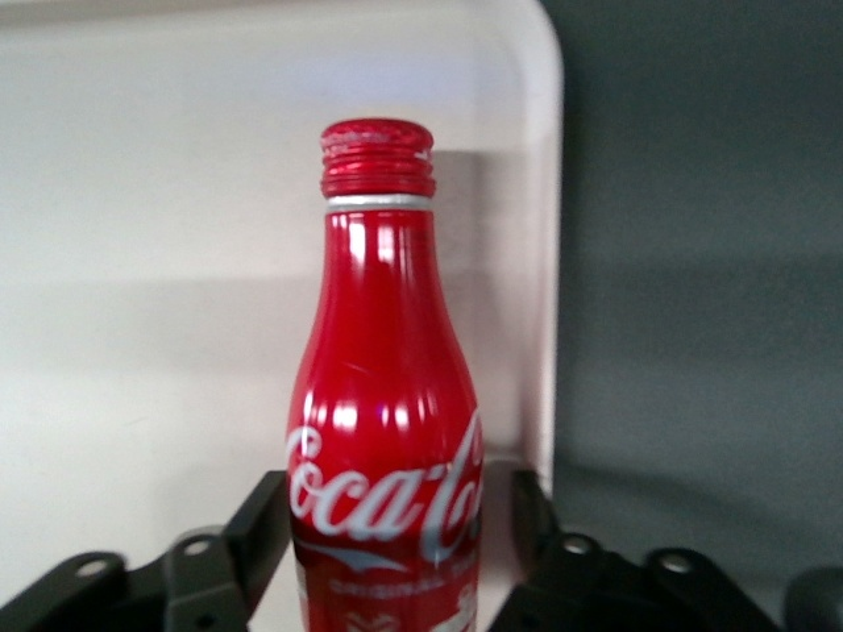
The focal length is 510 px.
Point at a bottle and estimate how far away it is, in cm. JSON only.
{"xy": [385, 437], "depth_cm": 11.9}
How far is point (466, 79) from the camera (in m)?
0.16
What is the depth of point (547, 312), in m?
0.17
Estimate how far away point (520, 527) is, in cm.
12.5
